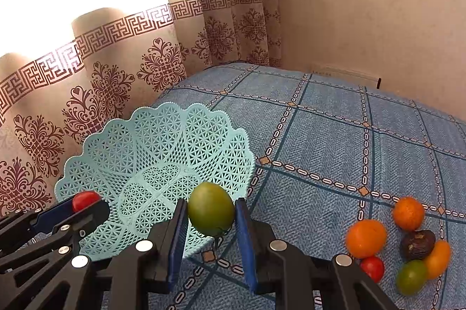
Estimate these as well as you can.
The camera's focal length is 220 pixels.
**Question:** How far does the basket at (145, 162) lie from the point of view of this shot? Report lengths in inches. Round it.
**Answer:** 11 in

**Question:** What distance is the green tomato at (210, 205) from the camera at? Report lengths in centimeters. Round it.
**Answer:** 11 cm

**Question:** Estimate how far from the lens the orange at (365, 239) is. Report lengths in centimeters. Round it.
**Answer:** 14 cm

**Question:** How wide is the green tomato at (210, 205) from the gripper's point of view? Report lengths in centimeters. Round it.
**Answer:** 3 cm

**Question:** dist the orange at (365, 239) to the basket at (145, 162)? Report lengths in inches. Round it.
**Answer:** 11 in

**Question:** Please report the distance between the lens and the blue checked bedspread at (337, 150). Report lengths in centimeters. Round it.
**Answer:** 25 cm

